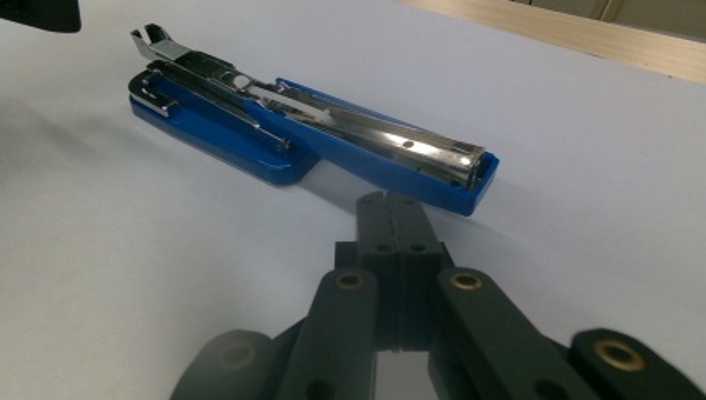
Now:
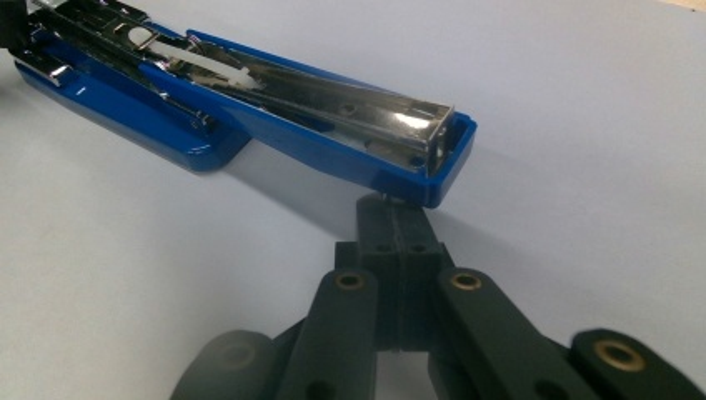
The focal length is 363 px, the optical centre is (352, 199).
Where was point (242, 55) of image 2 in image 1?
[321, 100]
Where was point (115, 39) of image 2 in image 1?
[221, 83]
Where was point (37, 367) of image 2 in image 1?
[159, 322]
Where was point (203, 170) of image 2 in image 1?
[281, 184]
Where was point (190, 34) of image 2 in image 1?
[280, 81]
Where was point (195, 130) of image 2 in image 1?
[277, 153]
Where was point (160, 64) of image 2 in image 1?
[260, 102]
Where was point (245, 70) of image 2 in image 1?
[327, 111]
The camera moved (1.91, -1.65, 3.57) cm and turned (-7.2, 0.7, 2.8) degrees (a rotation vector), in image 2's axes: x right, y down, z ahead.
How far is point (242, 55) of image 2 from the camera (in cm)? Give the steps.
Same point in image 1: (321, 100)
Lens distortion: small
Corrected for the turn = (321, 100) rotated by (7.2, -0.7, -2.8) degrees = (309, 51)
Parallax in x = 309 - 242 = 67 px
Pixels from centre = 309 - 352 = -43 px
Depth = (focal length · move right - pixels from centre · move ahead) / parallax = (363 · 1.91 - (-43) · 3.57) / 67 = (693.33 - (-153.51)) / 67 = 846.84 / 67 = 12.6 cm
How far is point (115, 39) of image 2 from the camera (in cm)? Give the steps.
Same point in image 1: (221, 83)
Lens distortion: small
Corrected for the turn = (221, 83) rotated by (7.2, -0.7, -2.8) degrees = (202, 37)
Parallax in x = 202 - 115 = 87 px
Pixels from centre = 202 - 352 = -150 px
Depth = (focal length · move right - pixels from centre · move ahead) / parallax = (363 · 1.91 - (-150) · 3.57) / 87 = (693.33 - (-535.5)) / 87 = 1228.83 / 87 = 14.1 cm
